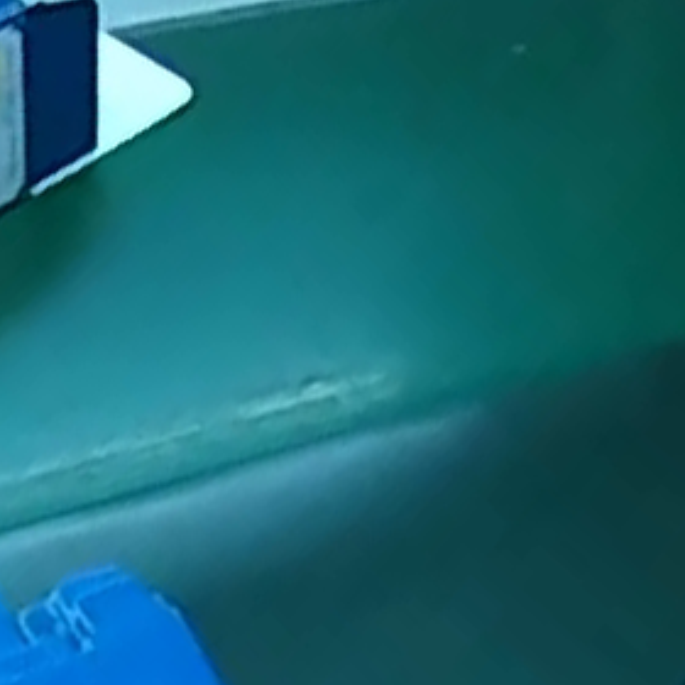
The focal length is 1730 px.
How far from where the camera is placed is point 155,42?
2.249 ft

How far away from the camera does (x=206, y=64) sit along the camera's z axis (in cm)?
69.0

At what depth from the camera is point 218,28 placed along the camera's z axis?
690mm

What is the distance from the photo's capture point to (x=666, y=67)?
34.76 inches

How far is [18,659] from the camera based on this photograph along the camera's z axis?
0.45m

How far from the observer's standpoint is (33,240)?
0.67 m
